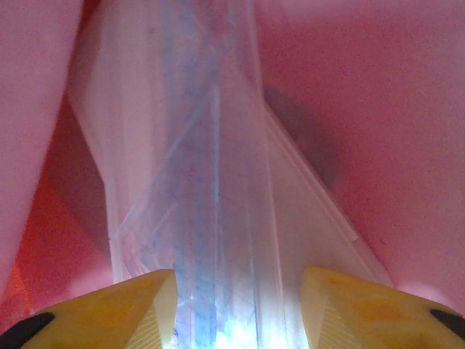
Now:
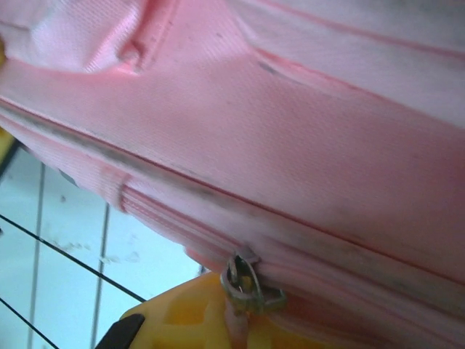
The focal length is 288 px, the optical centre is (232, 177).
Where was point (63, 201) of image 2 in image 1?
out of view
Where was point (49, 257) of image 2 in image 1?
out of view
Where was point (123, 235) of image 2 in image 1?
out of view
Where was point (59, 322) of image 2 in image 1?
out of view
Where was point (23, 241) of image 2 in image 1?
out of view
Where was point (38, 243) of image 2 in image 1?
out of view
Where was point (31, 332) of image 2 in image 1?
out of view
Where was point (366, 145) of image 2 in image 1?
out of view
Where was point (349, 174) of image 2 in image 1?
out of view
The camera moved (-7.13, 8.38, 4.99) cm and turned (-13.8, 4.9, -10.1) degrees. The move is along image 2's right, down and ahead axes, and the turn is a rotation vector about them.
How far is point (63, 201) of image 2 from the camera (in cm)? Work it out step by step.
Match in image 1: out of view, so can't triangulate
Depth by eye: about 26.4 cm
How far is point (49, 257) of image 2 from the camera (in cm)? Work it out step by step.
Match in image 1: out of view, so can't triangulate
Depth by eye: about 28.1 cm
